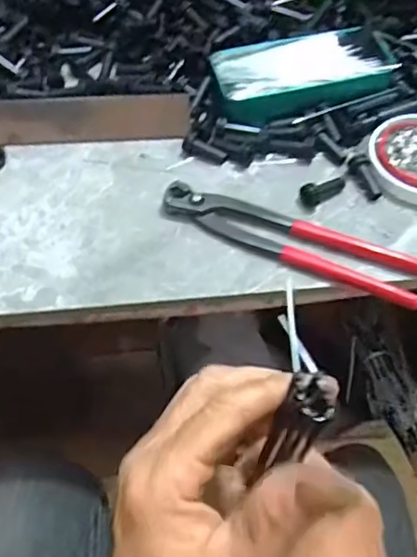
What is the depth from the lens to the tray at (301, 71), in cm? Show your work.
Edges: (217, 95), (394, 59)
Real size across the view ≈ 15.9 cm
Apparent size = √((394 − 217)² + (95 − 59)²) = 181 px
Focal length ≈ 570 px
Distance = focal length × real size / apparent size = 570 × 15.9 / 181 = 50.1 cm
